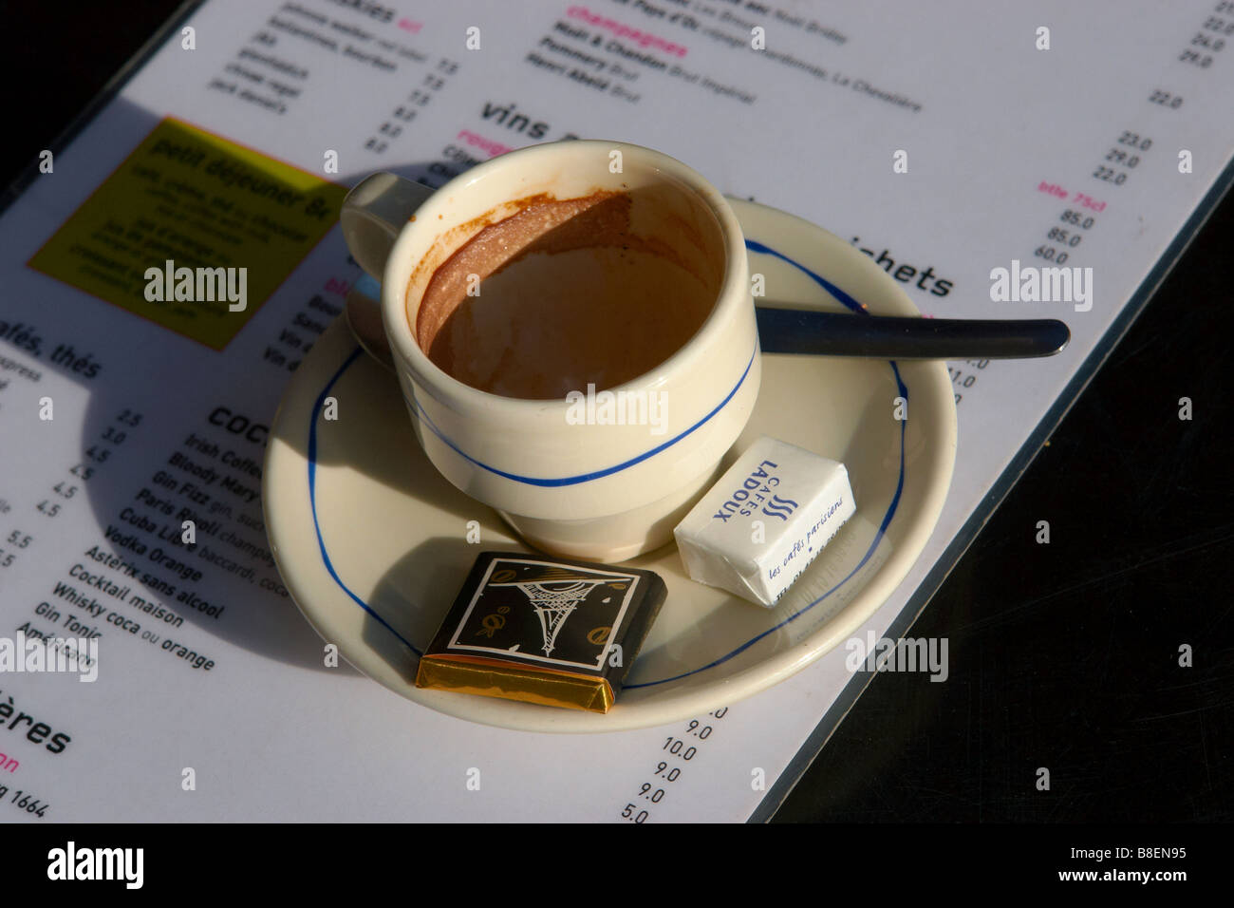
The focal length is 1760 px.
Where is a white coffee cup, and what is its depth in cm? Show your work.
Pixel: (542, 436)
Endpoints: (460, 177), (671, 537)
Size in pixels = sqrt((671 - 460)^2 + (537 - 177)^2) = 417 px
Physical size: about 6.9 cm
Depth = focal length * physical size / size in pixels = 1760 * 6.9 / 417 = 29.1 cm
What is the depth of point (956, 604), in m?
0.33
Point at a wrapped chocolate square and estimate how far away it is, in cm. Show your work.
Pixel: (542, 632)
Endpoints: (426, 652), (658, 609)
Size in pixels = sqrt((658 - 426)^2 + (652 - 609)^2) = 236 px
Physical size: about 3.9 cm
Depth = focal length * physical size / size in pixels = 1760 * 3.9 / 236 = 29.1 cm
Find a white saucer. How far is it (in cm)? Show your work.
Pixel: (702, 635)
Endpoints: (278, 561), (954, 457)
Size in pixels = sqrt((954 - 278)^2 + (561 - 457)^2) = 684 px
Physical size: about 12.2 cm
Depth = focal length * physical size / size in pixels = 1760 * 12.2 / 684 = 31.4 cm
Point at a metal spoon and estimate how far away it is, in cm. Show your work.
Pixel: (831, 336)
Endpoints: (346, 316), (1068, 336)
Size in pixels = sqrt((1068 - 346)^2 + (336 - 316)^2) = 722 px
Physical size: about 13.0 cm
Depth = focal length * physical size / size in pixels = 1760 * 13.0 / 722 = 31.7 cm
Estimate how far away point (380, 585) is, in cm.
30.9
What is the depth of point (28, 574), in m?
0.34
